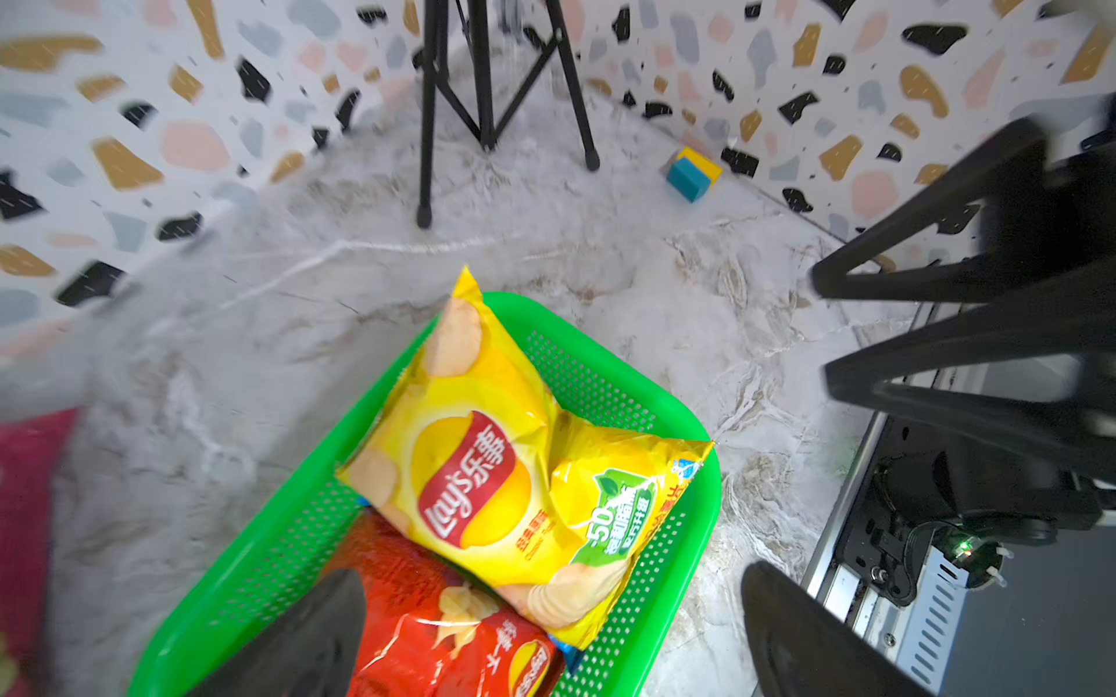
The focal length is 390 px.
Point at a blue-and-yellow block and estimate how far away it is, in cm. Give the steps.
Position in the image: (694, 173)
Edges: (673, 158), (708, 188)
Span in the image = √((708 - 673)² + (188 - 158)²) = 46 px
True span ≈ 5.8 cm
Depth = focal length · true span / span in the image = 390 · 5.8 / 46 = 49.2 cm
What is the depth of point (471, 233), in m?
0.47
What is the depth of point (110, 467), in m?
0.35
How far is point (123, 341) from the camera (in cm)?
39.2
